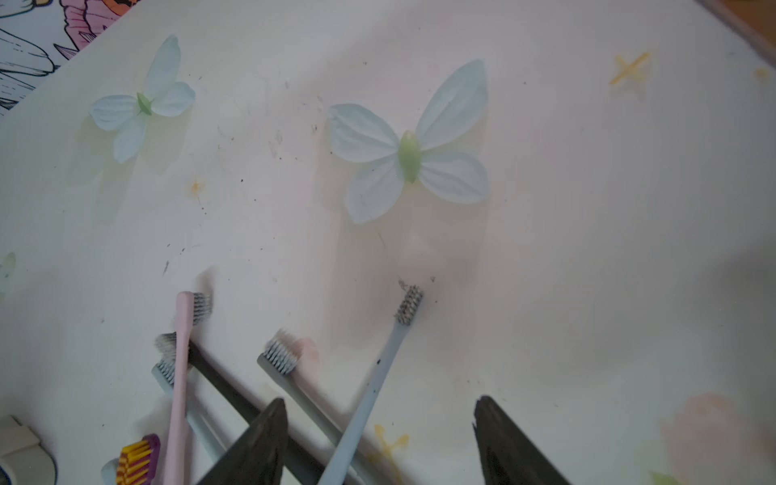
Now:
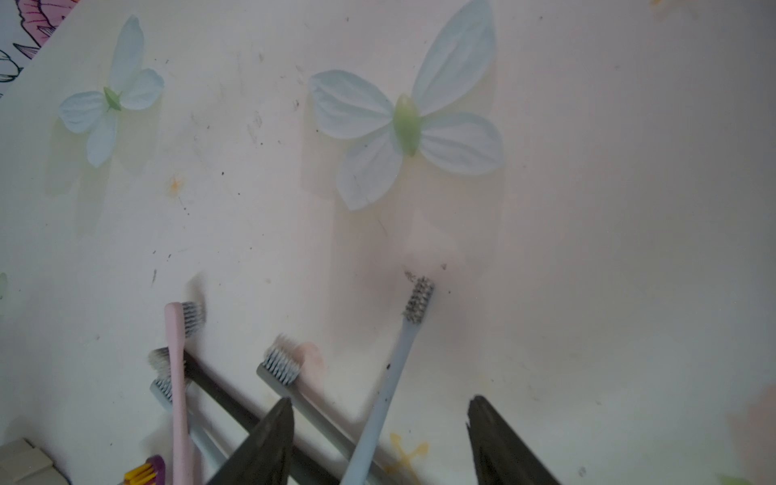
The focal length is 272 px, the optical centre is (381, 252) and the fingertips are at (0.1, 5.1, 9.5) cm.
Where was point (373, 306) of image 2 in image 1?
[368, 309]
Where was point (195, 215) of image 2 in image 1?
[212, 215]
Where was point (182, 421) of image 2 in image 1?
[181, 404]
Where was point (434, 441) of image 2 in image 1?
[415, 434]
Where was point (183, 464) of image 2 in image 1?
[177, 445]
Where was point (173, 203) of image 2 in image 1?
[192, 203]
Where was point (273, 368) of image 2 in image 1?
[273, 358]
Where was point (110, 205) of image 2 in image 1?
[130, 199]
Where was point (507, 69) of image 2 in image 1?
[496, 120]
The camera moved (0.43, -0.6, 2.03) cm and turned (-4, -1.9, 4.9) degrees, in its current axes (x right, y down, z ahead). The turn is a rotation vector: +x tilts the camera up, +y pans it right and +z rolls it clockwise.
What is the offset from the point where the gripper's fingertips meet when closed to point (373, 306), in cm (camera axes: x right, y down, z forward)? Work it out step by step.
Match in image 1: (368, 309)
Lens distortion: small
With the camera's turn undone = (368, 309) rotated by (4, 1.9, -4.9) degrees = (381, 290)
Parallax in y = 290 - 306 = -16 px
Pixels from centre = 290 - 252 = 38 px
Depth = (focal length · move down - pixels from centre · move ahead) / parallax = (272 · (-0.6) - 38 · 2.03) / (-16) = (-163.2 - 77.14) / (-16) = -240.34 / (-16) = 15.0 cm
Right of the camera ≈ -0.4 cm
Down from the camera ≈ 2.8 cm
From the fingertips = (right, down, depth) - fingertips = (-0.4, 2.8, 15.0) - (0.1, 5.1, 9.5) = (-0.5, -2.3, 5.5) cm
If I closed now, would that point be between the fingertips? no
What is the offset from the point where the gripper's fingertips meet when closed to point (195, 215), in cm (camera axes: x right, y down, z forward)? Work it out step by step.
Match in image 1: (212, 215)
Lens distortion: small
With the camera's turn undone = (212, 215) rotated by (4, 1.9, -4.9) degrees = (219, 211)
Parallax in x = 219 - 195 = 24 px
Pixels from centre = 219 - 381 = -162 px
Depth = (focal length · move right - pixels from centre · move ahead) / parallax = (272 · 0.43 - (-162) · 2.03) / 24 = (116.96 - (-328.86)) / 24 = 445.82 / 24 = 18.6 cm
Right of the camera = (x - centre x) · depth / focal length = (195 - 381) · 18.6 / 272 = -12.7 cm
Down from the camera = (y - centre y) · depth / focal length = (215 - 252) · 18.6 / 272 = -2.5 cm
From the fingertips = (right, down, depth) - fingertips = (-12.7, -2.5, 18.6) - (0.1, 5.1, 9.5) = (-12.8, -7.6, 9.1) cm
If I closed now, would that point be between the fingertips? no
